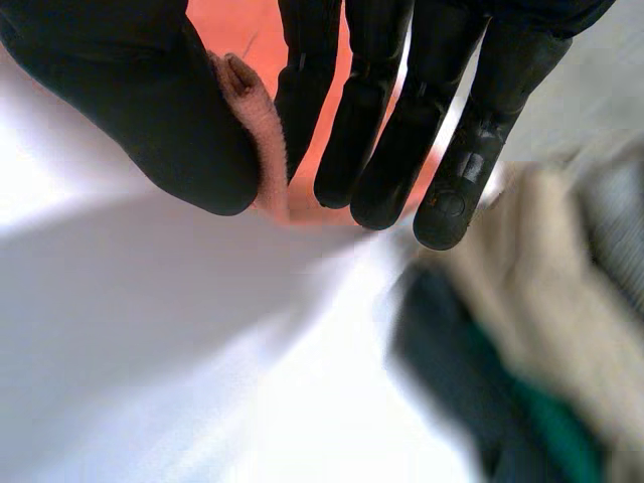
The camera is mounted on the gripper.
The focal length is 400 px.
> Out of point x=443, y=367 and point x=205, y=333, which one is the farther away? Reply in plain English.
Ranking point x=443, y=367 and point x=205, y=333 by depth, the farther comes out as point x=443, y=367.
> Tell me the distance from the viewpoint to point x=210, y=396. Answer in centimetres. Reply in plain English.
The scene depth at point x=210, y=396 is 15.9 centimetres.
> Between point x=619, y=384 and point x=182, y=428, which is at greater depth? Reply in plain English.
Out of point x=619, y=384 and point x=182, y=428, the one further from the camera is point x=619, y=384.
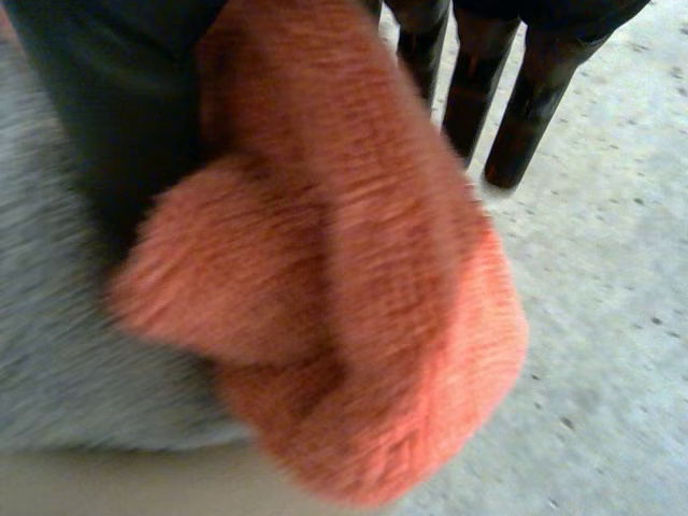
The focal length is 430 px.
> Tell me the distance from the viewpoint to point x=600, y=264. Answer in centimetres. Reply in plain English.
The scene depth at point x=600, y=264 is 46.4 centimetres.
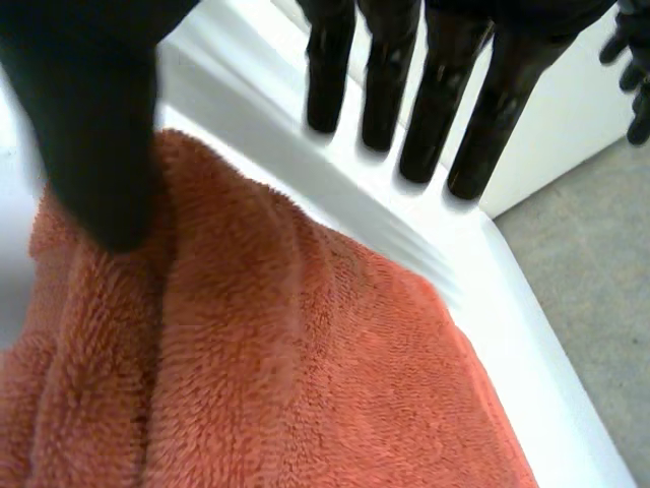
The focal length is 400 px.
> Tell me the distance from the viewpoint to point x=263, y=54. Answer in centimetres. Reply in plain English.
The scene depth at point x=263, y=54 is 43.7 centimetres.
